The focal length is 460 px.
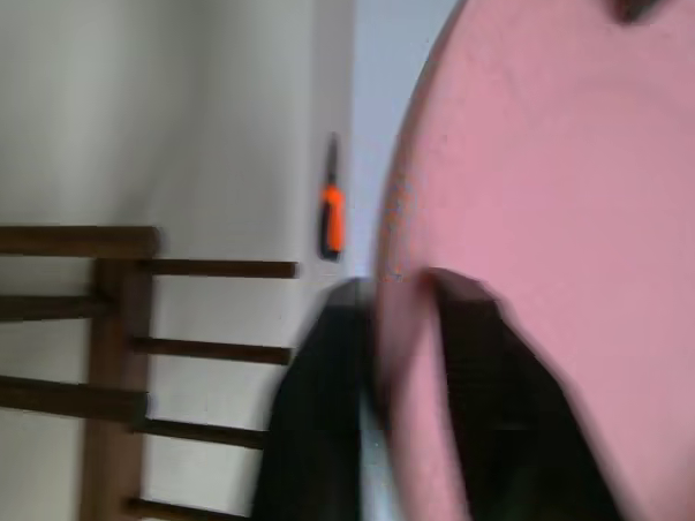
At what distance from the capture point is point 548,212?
4.71 inches

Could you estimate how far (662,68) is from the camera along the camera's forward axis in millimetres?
129

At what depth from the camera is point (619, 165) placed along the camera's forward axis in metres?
0.13

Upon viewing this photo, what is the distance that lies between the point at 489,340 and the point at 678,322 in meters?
0.12

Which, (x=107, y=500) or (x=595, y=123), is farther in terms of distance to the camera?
(x=107, y=500)

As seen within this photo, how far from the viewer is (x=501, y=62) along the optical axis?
9.4 cm

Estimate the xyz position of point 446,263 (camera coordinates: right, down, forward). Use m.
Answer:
(0.021, 0.001, 0.098)

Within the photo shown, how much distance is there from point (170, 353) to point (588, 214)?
0.575 feet

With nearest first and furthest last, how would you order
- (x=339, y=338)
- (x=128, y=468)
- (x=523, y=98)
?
(x=339, y=338), (x=523, y=98), (x=128, y=468)

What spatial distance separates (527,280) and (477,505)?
2.63 inches

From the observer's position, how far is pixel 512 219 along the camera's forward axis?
0.370 ft

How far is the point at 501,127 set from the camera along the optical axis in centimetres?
10.4

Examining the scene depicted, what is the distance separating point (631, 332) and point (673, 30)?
88mm

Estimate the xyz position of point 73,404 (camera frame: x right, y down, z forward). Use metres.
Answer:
(-0.066, 0.035, 0.109)

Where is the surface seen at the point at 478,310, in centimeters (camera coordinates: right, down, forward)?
(2.1, 0.8, 7.4)

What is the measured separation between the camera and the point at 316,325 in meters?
0.07

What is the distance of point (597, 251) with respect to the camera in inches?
5.14

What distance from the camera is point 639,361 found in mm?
144

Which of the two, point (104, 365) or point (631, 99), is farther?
point (104, 365)

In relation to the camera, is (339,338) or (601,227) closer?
(339,338)

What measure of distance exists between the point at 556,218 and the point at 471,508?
83 mm

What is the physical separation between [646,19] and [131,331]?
0.719 feet

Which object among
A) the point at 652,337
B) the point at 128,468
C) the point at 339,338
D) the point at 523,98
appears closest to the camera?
the point at 339,338
